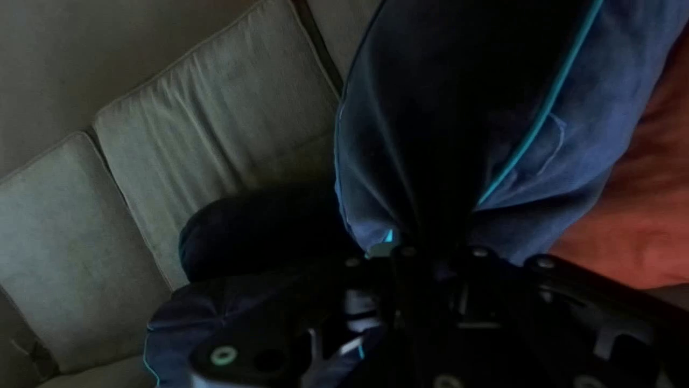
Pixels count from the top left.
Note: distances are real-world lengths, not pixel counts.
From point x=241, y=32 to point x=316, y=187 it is 33.2 cm.
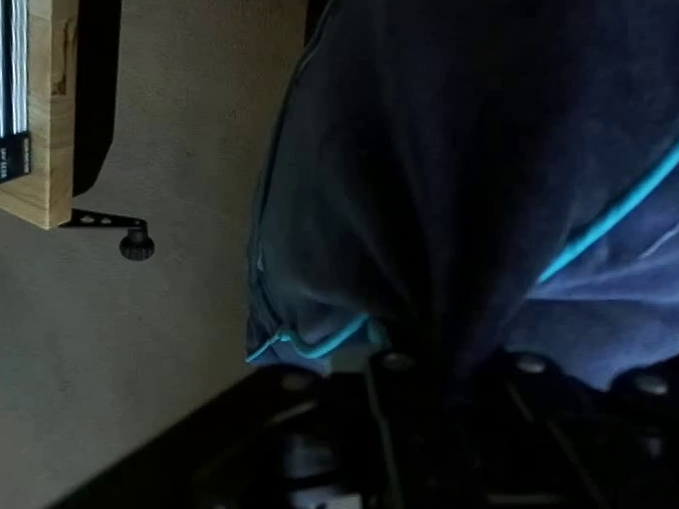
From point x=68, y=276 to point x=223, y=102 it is 71.0 cm.
